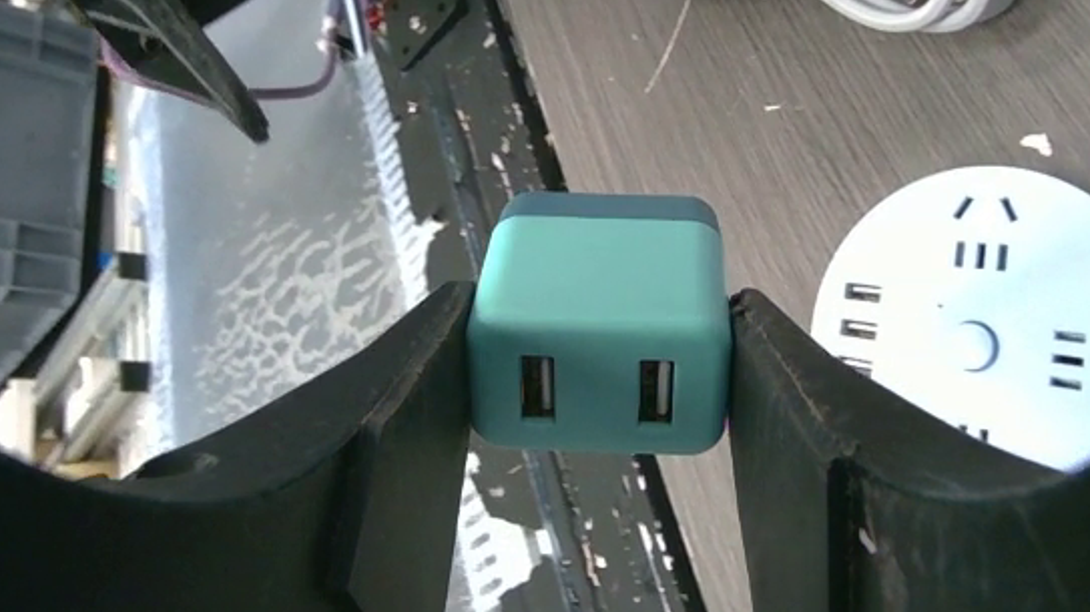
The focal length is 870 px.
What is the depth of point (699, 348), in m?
0.124
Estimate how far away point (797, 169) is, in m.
0.340
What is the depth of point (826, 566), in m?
0.077
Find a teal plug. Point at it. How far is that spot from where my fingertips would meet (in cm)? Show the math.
Where the fingertips would meet: pixel (597, 304), depth ≈ 14.9 cm
Teal plug: pixel (599, 328), depth ≈ 12.5 cm
Forward = object depth - fingertip depth = 12.5 - 14.9 = -2.4 cm
Right of the fingertips ≈ 0.1 cm
Down from the fingertips ≈ 0.0 cm
Straight-line distance = √(forward² + right² + down²) = √((-2.4)² + 0.1² + 0.0²) = 2.4 cm
